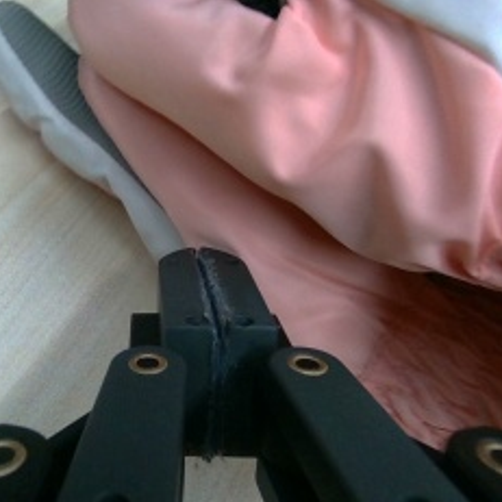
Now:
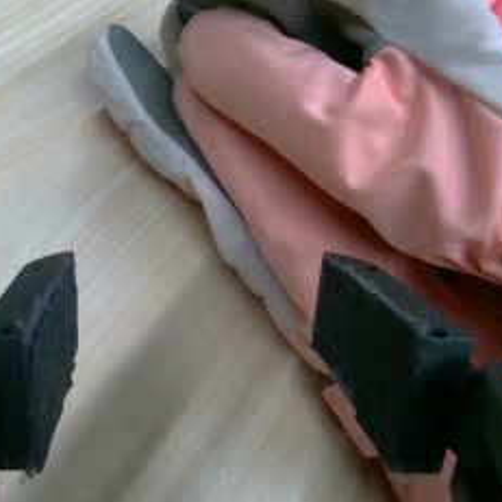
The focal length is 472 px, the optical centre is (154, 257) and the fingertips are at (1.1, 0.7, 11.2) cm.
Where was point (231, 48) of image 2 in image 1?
[117, 9]
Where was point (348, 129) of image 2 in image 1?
[266, 97]
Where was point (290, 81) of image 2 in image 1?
[187, 41]
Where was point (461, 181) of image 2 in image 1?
[429, 156]
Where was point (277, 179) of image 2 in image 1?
[209, 173]
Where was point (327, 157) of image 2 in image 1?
[245, 140]
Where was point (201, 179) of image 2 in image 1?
[120, 178]
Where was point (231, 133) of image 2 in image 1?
[148, 120]
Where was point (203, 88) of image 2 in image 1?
[100, 65]
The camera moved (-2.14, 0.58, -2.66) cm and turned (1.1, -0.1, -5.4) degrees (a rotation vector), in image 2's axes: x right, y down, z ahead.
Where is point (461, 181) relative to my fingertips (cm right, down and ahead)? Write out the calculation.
In image 1: (429, 156)
Lens distortion: small
Without the rotation = (429, 156) rotated by (-1.1, 0.1, 5.4) degrees = (437, 192)
Disparity in x = 437 - 461 = -24 px
Pixels from centre = 437 - 154 = 283 px
Depth = (focal length * move right - pixels from centre * move ahead) / disparity = (472 * (-2.14) - 283 * (-2.66)) / (-24) = (-1010.08 - (-752.78)) / (-24) = -257.3 / (-24) = 10.7 cm
Right of the camera = (x - centre x) * depth / focal length = (461 - 154) * 10.7 / 472 = 7.0 cm
Down from the camera = (y - centre y) * depth / focal length = (181 - 257) * 10.7 / 472 = -1.7 cm
Offset = (right, down, depth) - fingertips = (7.0, -1.7, 10.7) - (1.1, 0.7, 11.2) = (5.9, -2.4, -0.5) cm
Between the fingers? no
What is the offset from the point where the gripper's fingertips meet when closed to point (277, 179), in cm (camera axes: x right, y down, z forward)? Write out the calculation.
In image 1: (209, 173)
Lens distortion: small
Without the rotation = (209, 173) rotated by (-1.1, 0.1, 5.4) degrees = (217, 188)
Disparity in x = 217 - 277 = -60 px
Pixels from centre = 217 - 154 = 63 px
Depth = (focal length * move right - pixels from centre * move ahead) / disparity = (472 * (-2.14) - 63 * (-2.66)) / (-60) = (-1010.08 - (-167.58)) / (-60) = -842.5 / (-60) = 14.0 cm
Right of the camera = (x - centre x) * depth / focal length = (277 - 154) * 14.0 / 472 = 3.6 cm
Down from the camera = (y - centre y) * depth / focal length = (179 - 257) * 14.0 / 472 = -2.3 cm
Offset = (right, down, depth) - fingertips = (3.6, -2.3, 14.0) - (1.1, 0.7, 11.2) = (2.5, -3.0, 2.8) cm
Between the fingers? no
